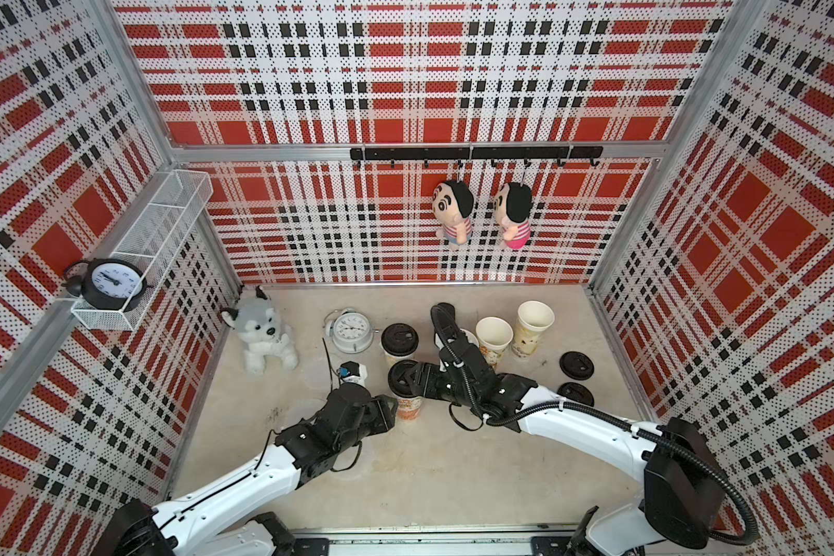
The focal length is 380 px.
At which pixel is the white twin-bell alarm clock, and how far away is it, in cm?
(349, 331), 107.1 cm
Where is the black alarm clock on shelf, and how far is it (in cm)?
(118, 285), 65.6 cm
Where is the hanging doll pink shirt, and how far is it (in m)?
(513, 208), 0.959 m
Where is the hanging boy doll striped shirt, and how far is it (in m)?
(454, 202), 0.926 m
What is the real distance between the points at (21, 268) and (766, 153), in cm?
126.5
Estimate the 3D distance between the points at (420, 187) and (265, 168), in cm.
39.9
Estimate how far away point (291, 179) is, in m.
0.99
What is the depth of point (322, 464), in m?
0.58
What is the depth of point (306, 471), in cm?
56.4
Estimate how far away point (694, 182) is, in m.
0.87
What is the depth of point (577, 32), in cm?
75.2
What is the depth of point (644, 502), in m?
0.45
